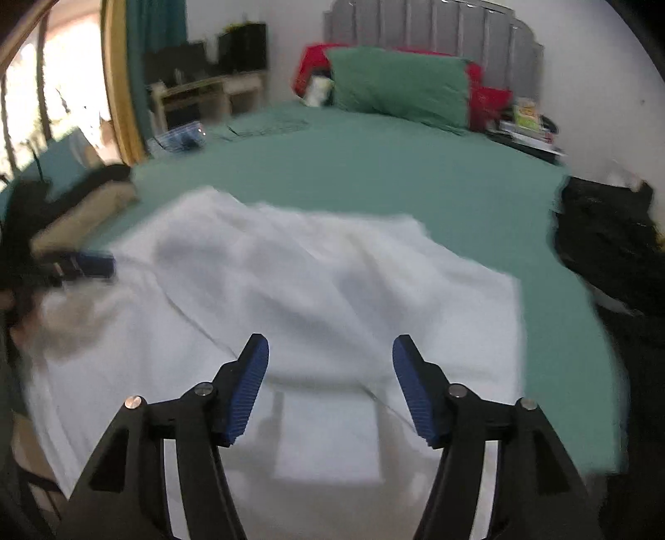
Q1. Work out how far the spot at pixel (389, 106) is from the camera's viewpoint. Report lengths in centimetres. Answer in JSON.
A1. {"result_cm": 83.2}

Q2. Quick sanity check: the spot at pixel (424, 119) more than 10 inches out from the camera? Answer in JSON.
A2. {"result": true}

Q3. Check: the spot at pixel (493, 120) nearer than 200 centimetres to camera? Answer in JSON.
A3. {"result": true}

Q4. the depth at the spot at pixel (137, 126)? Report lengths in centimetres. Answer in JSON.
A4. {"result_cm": 99.6}

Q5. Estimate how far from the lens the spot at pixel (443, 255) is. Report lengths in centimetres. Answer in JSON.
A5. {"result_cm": 25.1}

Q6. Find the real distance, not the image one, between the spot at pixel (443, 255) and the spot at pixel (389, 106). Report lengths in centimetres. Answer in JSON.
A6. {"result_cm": 88.2}

